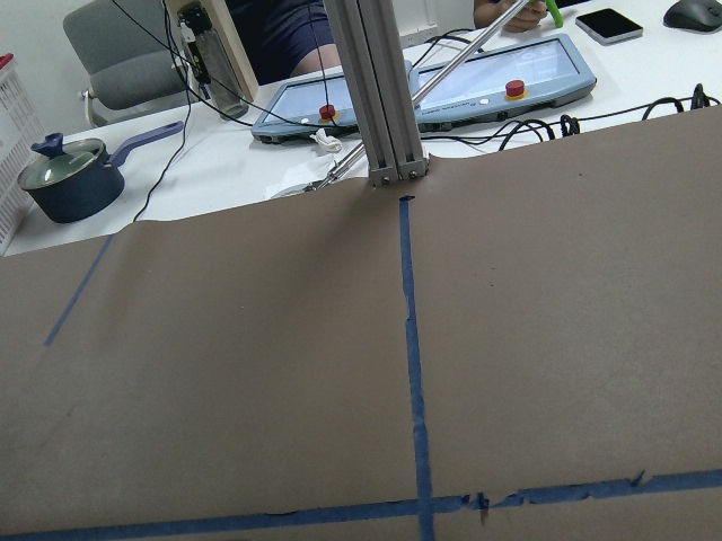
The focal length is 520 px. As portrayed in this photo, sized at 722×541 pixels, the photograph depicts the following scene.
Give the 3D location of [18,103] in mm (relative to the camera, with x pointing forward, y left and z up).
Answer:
(1109, 734, 354)

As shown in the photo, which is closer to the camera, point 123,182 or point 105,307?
point 105,307

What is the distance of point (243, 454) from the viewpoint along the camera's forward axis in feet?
1.31

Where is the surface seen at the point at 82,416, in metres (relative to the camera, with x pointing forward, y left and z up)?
(0.471, 0.253, -0.134)

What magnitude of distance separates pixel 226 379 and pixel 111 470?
0.11 m

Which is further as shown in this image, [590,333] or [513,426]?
[590,333]

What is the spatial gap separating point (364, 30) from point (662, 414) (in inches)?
15.92

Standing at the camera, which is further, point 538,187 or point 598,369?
point 538,187

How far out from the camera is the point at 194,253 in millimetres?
620

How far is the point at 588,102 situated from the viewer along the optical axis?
829 mm

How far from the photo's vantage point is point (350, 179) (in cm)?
64.1

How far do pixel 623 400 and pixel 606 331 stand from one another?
60mm

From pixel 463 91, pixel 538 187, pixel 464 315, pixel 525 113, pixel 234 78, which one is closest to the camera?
pixel 464 315

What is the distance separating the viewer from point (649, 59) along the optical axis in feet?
2.89

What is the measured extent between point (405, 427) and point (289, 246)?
0.27 m

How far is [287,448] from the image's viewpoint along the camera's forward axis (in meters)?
0.39

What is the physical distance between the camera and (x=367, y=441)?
380 mm

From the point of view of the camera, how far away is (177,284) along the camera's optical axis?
0.58 metres

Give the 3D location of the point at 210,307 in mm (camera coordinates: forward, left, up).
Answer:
(538, 157, -40)

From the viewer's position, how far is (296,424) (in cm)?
40.6

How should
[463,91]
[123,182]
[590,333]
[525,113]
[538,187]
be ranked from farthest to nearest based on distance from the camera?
1. [123,182]
2. [463,91]
3. [525,113]
4. [538,187]
5. [590,333]

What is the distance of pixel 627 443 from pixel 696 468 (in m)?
0.04

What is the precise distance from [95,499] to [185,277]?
0.25m
